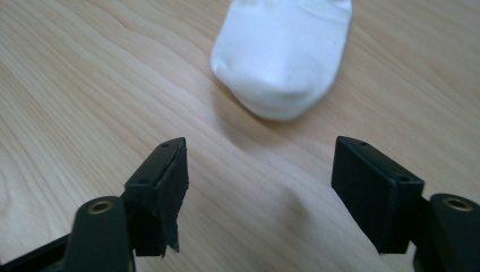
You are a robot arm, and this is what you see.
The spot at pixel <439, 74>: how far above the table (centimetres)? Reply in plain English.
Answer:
It's 0.0cm up.
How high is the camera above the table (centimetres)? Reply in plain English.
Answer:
It's 11.9cm up.
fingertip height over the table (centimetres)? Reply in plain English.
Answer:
I'd estimate 1.8cm.
